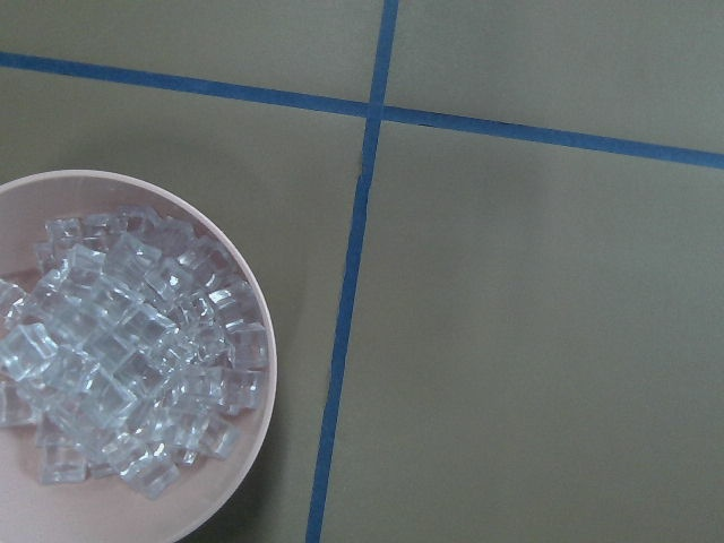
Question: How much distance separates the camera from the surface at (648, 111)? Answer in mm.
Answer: 363 mm

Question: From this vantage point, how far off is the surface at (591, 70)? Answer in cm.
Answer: 36.2 cm

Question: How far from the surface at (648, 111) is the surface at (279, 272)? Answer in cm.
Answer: 28.0 cm

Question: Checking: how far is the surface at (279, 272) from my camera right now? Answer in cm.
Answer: 36.3 cm

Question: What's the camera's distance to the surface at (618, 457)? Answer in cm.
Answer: 36.6 cm

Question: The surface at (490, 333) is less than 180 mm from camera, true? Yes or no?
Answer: no

